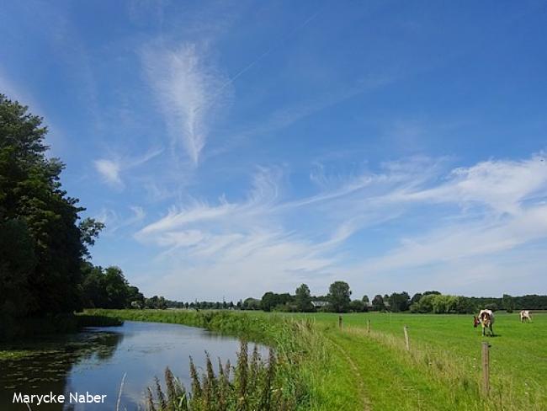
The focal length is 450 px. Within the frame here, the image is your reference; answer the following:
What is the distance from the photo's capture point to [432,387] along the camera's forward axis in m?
11.2

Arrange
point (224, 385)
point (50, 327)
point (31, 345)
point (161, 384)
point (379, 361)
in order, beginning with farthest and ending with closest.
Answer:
point (50, 327)
point (31, 345)
point (379, 361)
point (161, 384)
point (224, 385)

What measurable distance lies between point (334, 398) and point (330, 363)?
4.90 meters

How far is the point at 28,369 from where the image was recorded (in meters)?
18.7

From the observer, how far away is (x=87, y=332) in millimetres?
43812

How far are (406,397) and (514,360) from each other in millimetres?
9902

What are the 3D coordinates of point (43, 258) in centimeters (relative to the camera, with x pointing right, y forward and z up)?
(-1775, 3500, -406)

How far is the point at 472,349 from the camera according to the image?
21.2m

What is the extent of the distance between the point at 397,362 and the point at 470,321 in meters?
37.5

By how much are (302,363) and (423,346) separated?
8050 millimetres

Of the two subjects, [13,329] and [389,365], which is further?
[13,329]

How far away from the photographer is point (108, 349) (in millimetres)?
28422

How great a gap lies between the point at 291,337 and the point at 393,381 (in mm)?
7437

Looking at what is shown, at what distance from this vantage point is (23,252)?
27.8 meters

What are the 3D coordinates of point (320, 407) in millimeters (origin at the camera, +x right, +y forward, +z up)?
(945, 9188, -4080)

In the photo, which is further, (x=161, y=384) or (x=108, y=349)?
(x=108, y=349)

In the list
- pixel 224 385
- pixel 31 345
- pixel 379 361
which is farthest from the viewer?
pixel 31 345

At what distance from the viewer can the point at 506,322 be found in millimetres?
42438

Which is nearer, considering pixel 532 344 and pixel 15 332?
pixel 532 344

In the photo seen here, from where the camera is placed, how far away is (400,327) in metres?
41.0

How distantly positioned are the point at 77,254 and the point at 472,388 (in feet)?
135

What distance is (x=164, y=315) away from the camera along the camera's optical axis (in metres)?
72.8

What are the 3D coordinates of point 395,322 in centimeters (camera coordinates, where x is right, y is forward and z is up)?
(1337, 4991, -1291)
